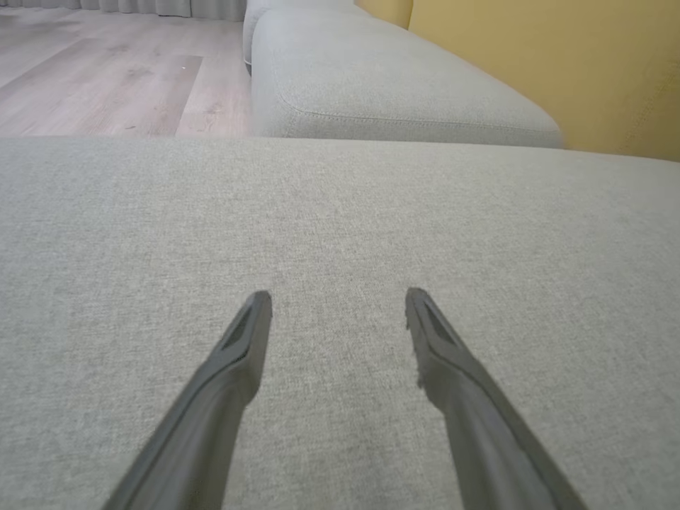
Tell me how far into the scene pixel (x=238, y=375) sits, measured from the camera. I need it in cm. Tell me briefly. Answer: Measured from the camera, pixel (x=238, y=375) is 7.7cm away.
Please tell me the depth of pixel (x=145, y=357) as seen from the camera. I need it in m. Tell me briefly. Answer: Pixel (x=145, y=357) appears at a camera distance of 0.138m.
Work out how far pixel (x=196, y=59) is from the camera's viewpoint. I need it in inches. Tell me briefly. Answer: In camera coordinates, pixel (x=196, y=59) has a depth of 76.6in.
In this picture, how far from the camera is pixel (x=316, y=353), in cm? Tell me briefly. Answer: In camera coordinates, pixel (x=316, y=353) has a depth of 14.9cm.
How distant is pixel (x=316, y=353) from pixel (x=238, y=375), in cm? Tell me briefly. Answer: Measured in 3D, the distance from pixel (x=238, y=375) to pixel (x=316, y=353) is 7.5cm.
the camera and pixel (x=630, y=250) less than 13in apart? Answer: yes
